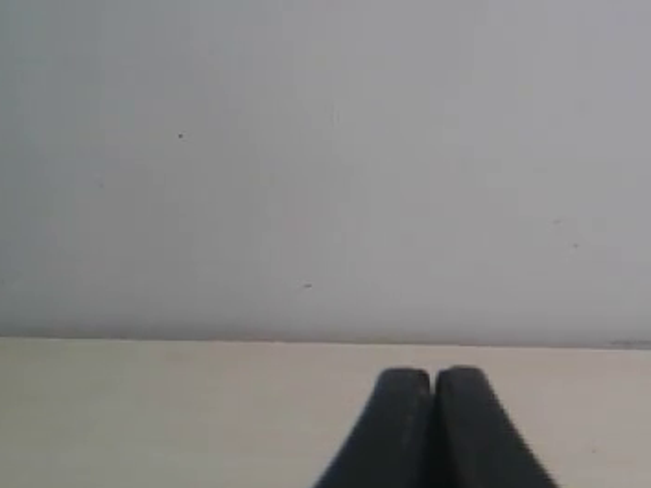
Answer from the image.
> Judging by depth only, is pixel column 194, row 470 nearer to the viewer than pixel column 23, row 310? (Y/N)
Y.
> depth from camera for pixel column 299, row 210
(in inches) Roughly is fine.
27 inches.
> Do you think pixel column 133, row 105 or pixel column 439, row 461 is closer to the camera?
Pixel column 439, row 461.
> Which one is more in the foreground, pixel column 408, row 313 or pixel column 458, row 426?
Pixel column 458, row 426.
> what is distance between pixel column 194, row 470 and pixel column 299, row 210
(in inches) Roughly is fine.
8 inches.
> Distance from pixel column 133, row 105 to pixel column 408, row 313 in inches? Roughly is fine.
10 inches.
